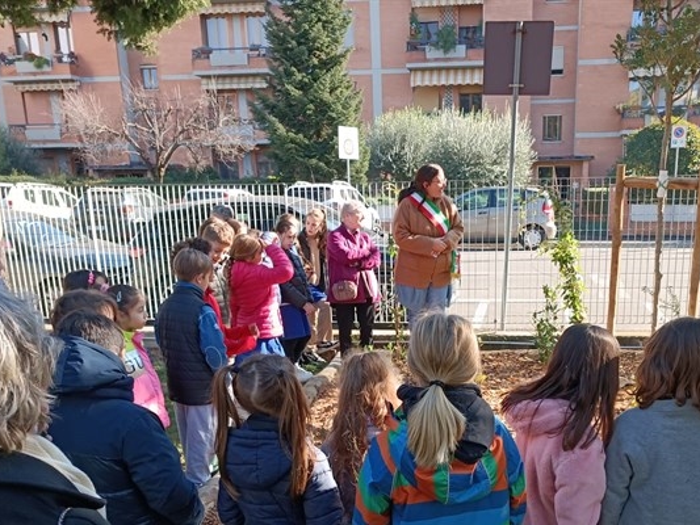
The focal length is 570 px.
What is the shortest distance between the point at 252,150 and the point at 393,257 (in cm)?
2709

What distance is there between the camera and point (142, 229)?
26.2 feet

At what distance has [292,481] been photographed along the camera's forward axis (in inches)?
82.5

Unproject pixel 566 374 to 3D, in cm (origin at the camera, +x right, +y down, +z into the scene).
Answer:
(77, 40, 196)

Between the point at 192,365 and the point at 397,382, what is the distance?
1557 mm

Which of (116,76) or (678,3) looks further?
(116,76)

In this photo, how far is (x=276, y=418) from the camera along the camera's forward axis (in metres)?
2.13

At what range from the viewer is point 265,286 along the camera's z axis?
438cm

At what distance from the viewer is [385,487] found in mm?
1817

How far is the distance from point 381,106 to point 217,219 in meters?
27.3

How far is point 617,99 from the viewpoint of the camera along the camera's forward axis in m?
27.2

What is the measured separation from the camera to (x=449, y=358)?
179 cm

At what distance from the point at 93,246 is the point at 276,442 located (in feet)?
21.9

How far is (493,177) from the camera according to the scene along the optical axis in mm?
21581

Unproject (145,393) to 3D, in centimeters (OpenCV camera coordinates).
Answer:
(-102, 66, 302)

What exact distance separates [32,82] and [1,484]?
37.1m

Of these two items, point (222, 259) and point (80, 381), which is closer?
point (80, 381)

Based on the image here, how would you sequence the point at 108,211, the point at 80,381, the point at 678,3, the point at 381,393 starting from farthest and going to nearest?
1. the point at 108,211
2. the point at 678,3
3. the point at 381,393
4. the point at 80,381

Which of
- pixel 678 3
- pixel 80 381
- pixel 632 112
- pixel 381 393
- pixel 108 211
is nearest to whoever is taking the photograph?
pixel 80 381

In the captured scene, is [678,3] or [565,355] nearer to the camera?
[565,355]

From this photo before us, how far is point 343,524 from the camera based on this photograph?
2250 mm

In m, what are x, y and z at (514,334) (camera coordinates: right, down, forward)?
(1.79, 0.78, 6.12)

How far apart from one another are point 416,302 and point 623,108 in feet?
86.3
